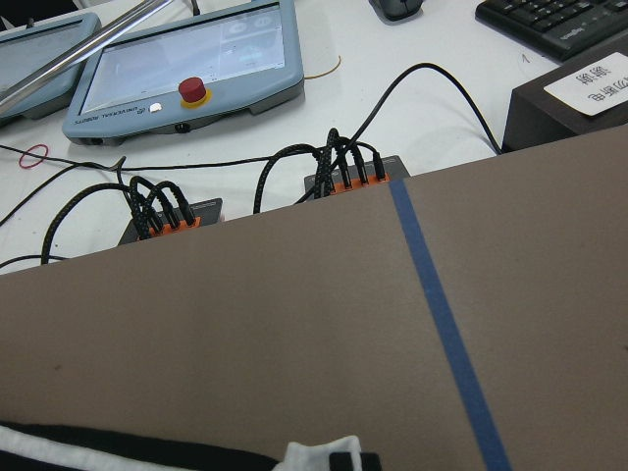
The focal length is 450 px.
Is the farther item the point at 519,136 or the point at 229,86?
the point at 229,86

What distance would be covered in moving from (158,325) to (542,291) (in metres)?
0.211

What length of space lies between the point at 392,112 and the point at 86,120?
360mm

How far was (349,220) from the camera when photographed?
0.285 m

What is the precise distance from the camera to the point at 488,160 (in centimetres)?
29.3

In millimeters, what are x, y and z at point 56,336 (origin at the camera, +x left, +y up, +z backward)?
(155, -61, -272)

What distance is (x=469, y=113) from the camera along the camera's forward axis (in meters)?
0.477

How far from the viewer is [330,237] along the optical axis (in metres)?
0.279

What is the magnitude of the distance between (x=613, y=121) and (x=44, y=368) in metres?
0.423

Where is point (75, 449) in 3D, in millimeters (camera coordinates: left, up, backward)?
(118, -106, -222)

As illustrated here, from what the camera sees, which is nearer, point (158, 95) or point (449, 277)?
point (449, 277)

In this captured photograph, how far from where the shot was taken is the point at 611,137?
28.5 centimetres

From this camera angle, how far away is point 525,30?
52.0cm

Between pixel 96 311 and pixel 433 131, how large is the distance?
35.4cm

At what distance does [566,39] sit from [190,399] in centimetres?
51.9

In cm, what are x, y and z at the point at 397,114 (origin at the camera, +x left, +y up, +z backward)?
(-9.0, 13.1, -49.6)

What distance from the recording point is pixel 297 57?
535mm

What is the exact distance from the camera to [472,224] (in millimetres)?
266

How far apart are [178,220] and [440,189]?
0.239m

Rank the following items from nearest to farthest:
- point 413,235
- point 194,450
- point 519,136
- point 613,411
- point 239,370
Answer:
1. point 613,411
2. point 194,450
3. point 239,370
4. point 413,235
5. point 519,136

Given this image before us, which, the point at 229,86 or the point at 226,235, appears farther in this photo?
the point at 229,86

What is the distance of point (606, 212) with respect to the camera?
255 mm

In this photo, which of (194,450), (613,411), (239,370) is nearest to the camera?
(613,411)
